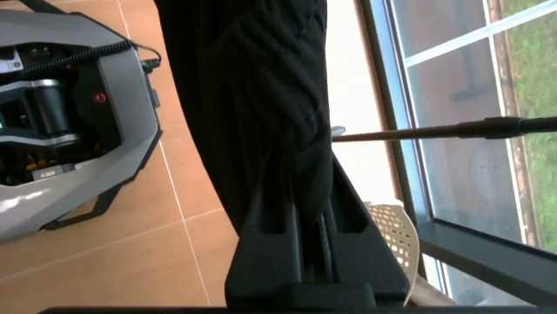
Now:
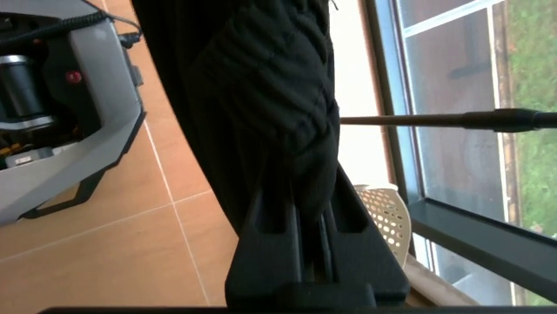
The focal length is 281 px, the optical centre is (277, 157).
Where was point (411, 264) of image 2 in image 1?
[421, 286]
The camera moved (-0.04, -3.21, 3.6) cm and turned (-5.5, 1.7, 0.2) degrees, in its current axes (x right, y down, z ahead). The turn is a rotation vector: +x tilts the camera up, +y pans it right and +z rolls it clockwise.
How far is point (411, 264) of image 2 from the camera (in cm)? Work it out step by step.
Same point in image 1: (421, 286)
Lens distortion: small
Without the rotation = (421, 286) rotated by (5.5, -1.7, -0.2) degrees = (406, 253)
Shift in y = 253 - 264 = -11 px
Pixels from centre = 253 - 157 = 96 px
Depth = (focal length × move down - pixels from centre × move ahead) / shift = (281 × (-3.21) - 96 × 3.6) / (-11) = (-902.01 - 345.6) / (-11) = -1247.61 / (-11) = 113.4 cm
